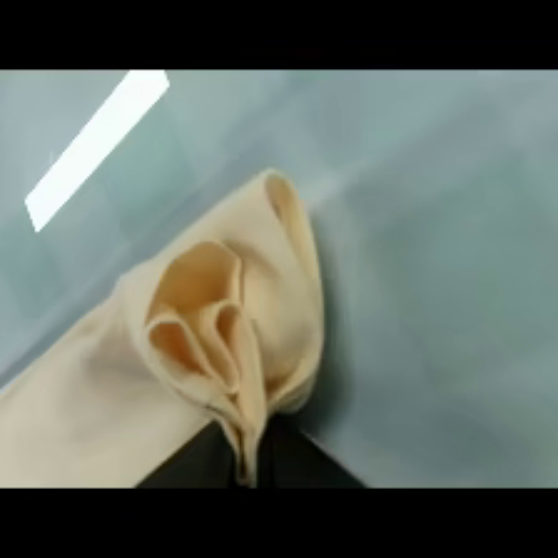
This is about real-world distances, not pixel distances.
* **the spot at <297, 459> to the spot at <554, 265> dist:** 0.071 meters.
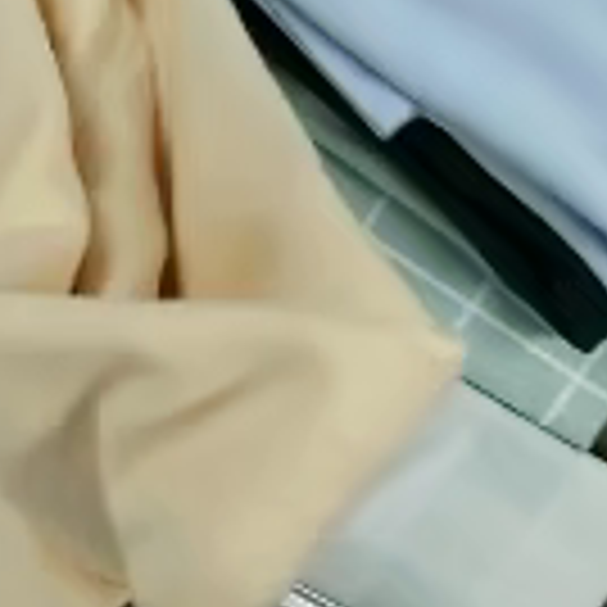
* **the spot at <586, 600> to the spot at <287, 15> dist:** 0.272 meters.
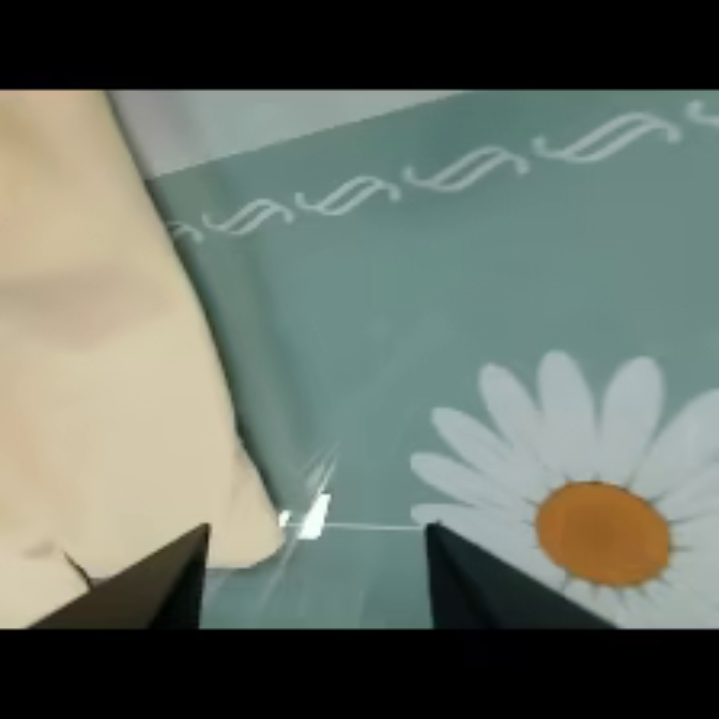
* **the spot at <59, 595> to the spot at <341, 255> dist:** 0.230 meters.
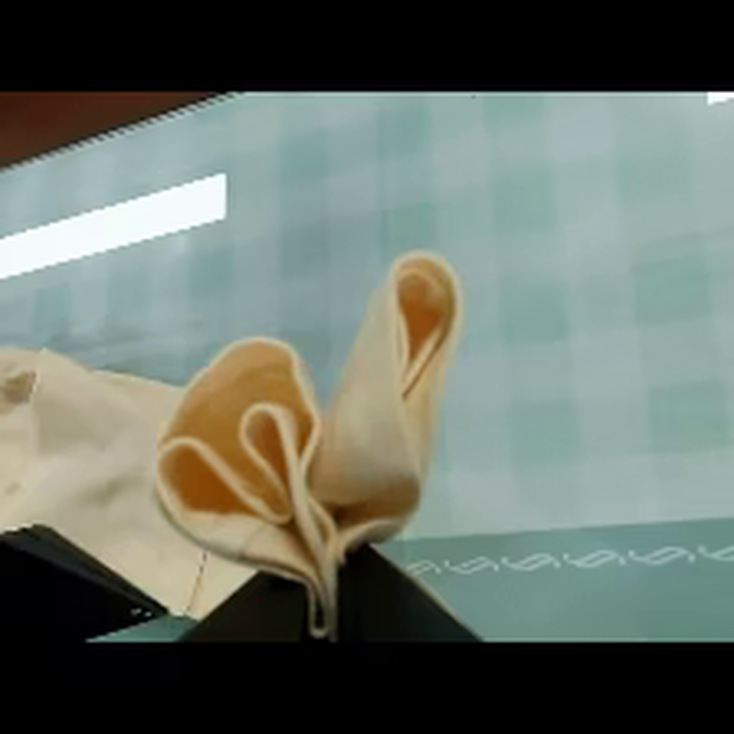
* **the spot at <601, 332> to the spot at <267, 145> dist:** 0.298 meters.
